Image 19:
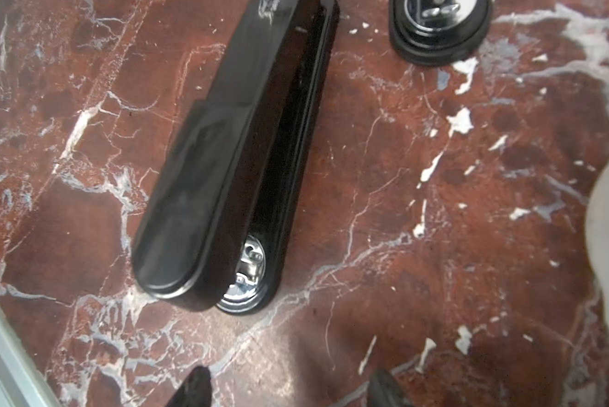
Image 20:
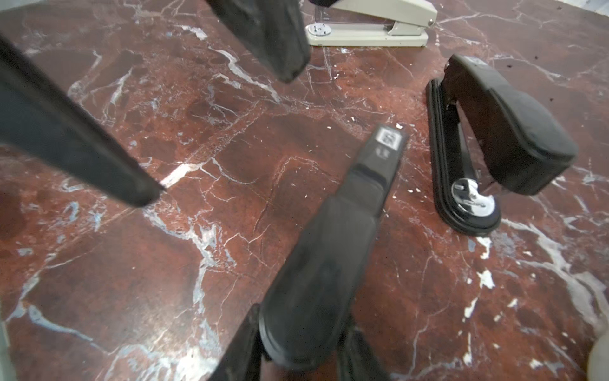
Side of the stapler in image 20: right.
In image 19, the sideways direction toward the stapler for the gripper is left.
